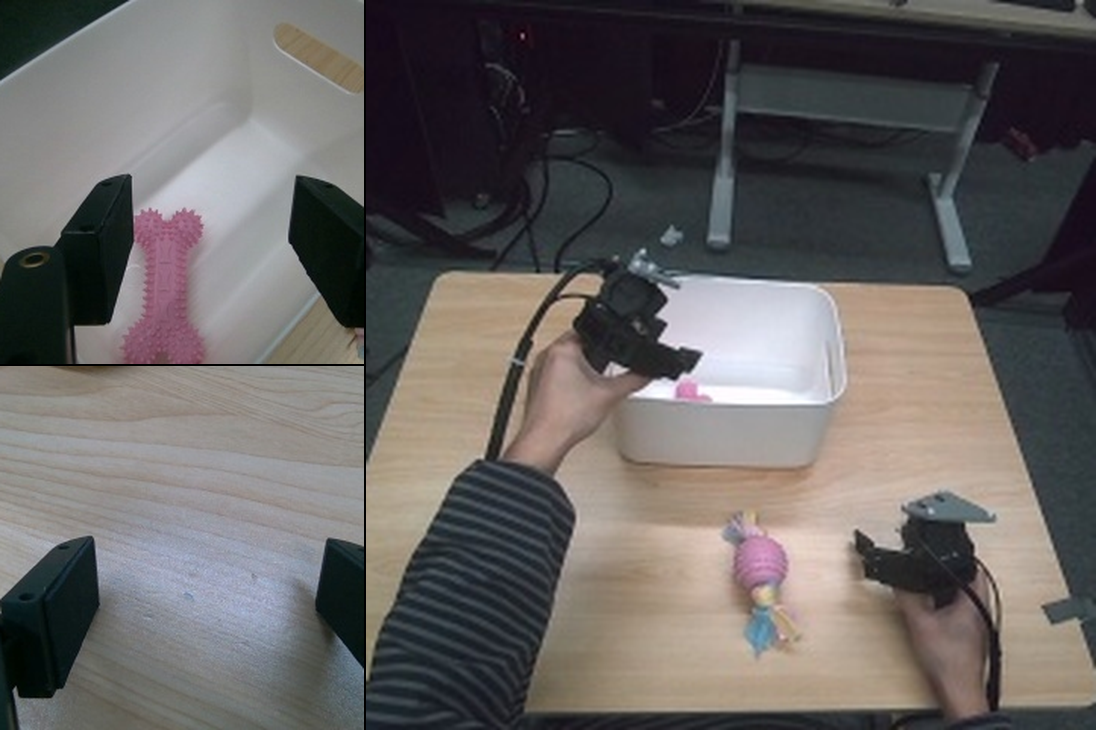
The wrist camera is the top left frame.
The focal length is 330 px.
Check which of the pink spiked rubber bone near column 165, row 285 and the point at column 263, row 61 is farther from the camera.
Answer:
The point at column 263, row 61.
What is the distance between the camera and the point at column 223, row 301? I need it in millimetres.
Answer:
261mm.
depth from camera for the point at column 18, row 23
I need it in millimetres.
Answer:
1377mm.
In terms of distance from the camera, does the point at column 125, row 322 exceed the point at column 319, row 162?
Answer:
No.
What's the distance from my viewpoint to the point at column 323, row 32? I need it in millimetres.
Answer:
232mm.
